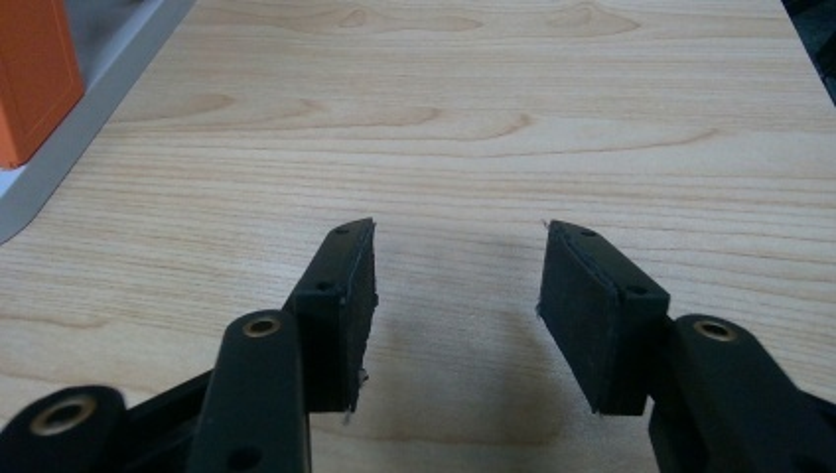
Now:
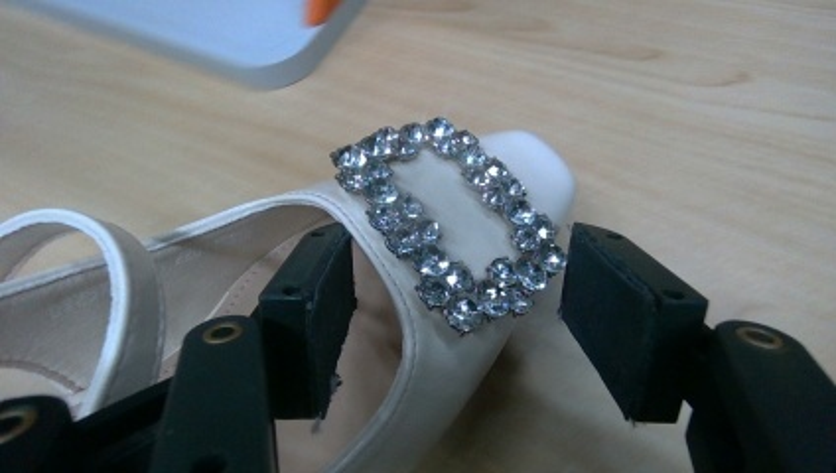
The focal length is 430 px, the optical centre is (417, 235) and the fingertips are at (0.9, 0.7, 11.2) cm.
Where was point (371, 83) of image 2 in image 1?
[109, 219]
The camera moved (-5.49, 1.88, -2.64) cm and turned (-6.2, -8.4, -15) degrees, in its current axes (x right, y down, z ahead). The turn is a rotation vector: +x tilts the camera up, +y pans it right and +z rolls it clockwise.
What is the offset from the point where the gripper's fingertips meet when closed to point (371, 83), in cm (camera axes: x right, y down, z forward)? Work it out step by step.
Same point in image 1: (109, 219)
Lens distortion: small
Without the rotation = (109, 219) rotated by (6.2, 8.4, 15) degrees = (210, 109)
Shift in x = 210 - 371 = -161 px
Pixels from centre = 210 - 417 = -207 px
Depth = (focal length * move right - pixels from centre * move ahead) / shift = (430 * (-5.49) - (-207) * (-2.64)) / (-161) = (-2360.7 - 546.48) / (-161) = -2907.18 / (-161) = 18.1 cm
Right of the camera = (x - centre x) * depth / focal length = (371 - 417) * 18.1 / 430 = -1.9 cm
Down from the camera = (y - centre y) * depth / focal length = (83 - 235) * 18.1 / 430 = -6.4 cm
Offset = (right, down, depth) - fingertips = (-1.9, -6.4, 18.1) - (0.9, 0.7, 11.2) = (-2.8, -7.1, 6.9) cm
If I closed now, would that point be between the fingertips? no
